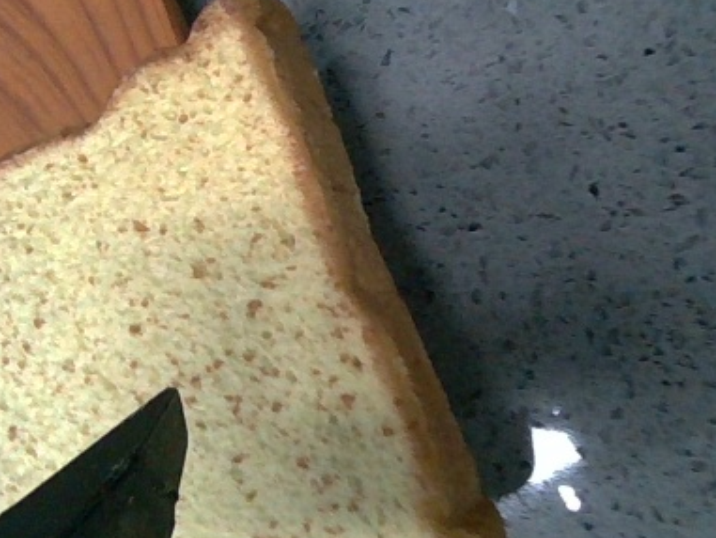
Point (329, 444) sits 5.2 inches from the camera.
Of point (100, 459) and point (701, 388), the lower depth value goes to point (100, 459).
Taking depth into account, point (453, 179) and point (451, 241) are 0.5 inches apart.
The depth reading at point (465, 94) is 6.1 inches.
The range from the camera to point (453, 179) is 6.2 inches.
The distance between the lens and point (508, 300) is 6.1 inches.
